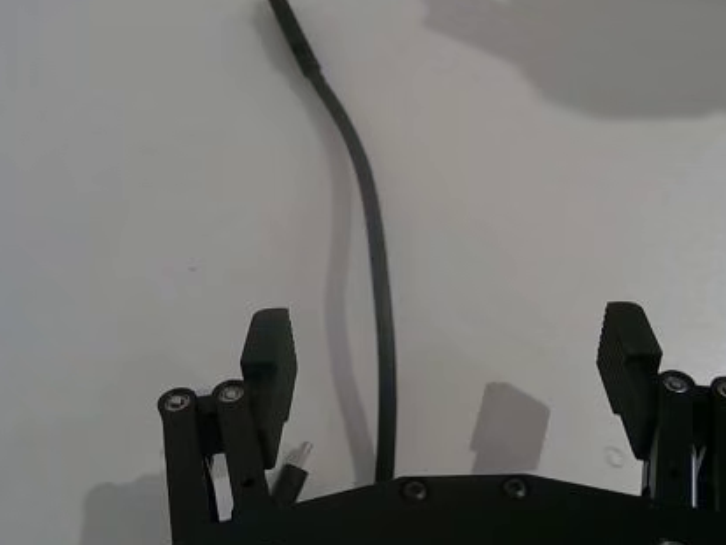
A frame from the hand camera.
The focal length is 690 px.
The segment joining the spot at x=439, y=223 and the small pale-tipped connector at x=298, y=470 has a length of nine centimetres.
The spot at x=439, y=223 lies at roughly twenty-four centimetres from the camera.
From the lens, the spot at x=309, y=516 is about eleven centimetres away.
